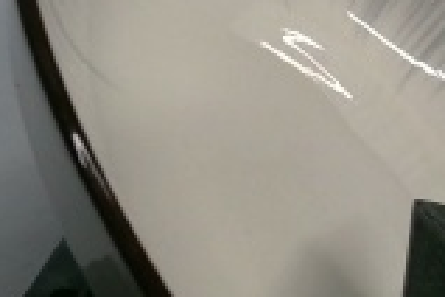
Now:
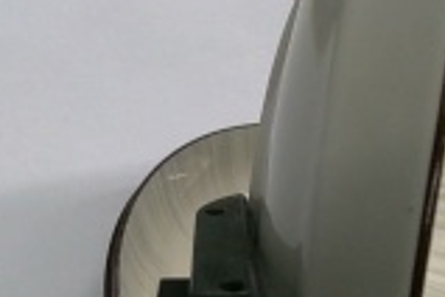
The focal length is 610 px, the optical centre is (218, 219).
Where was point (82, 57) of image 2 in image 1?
out of view
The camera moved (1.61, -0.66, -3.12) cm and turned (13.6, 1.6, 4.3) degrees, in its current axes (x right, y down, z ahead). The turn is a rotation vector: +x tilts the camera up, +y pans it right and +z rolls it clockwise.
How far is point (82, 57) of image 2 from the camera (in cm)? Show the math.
Same point in image 1: out of view, so can't triangulate
Depth: about 30.2 cm
